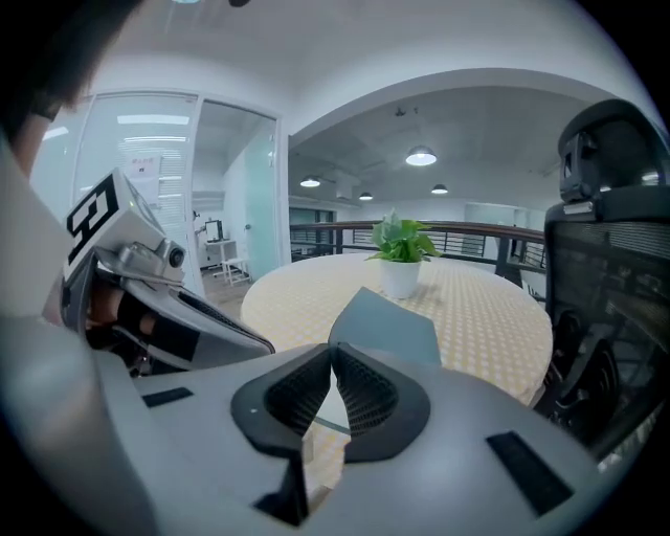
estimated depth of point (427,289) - 42 centimeters
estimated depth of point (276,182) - 170 centimeters
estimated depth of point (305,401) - 8 centimeters
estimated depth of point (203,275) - 320 centimeters
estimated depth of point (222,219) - 351 centimeters
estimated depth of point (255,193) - 200 centimeters
